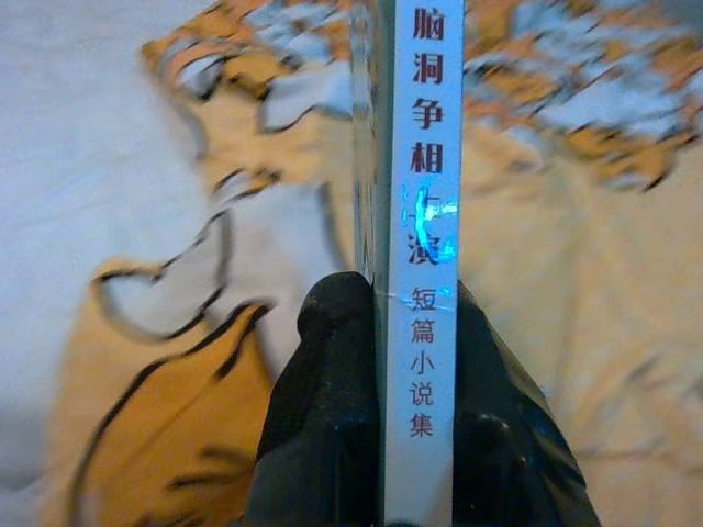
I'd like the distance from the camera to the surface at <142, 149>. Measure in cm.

47.6 cm

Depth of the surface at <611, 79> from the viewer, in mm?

617 mm

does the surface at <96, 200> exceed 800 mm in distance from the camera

No

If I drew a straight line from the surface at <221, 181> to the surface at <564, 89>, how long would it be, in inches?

18.4 in

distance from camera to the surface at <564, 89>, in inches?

23.3 in

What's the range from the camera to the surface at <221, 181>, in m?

0.411 m

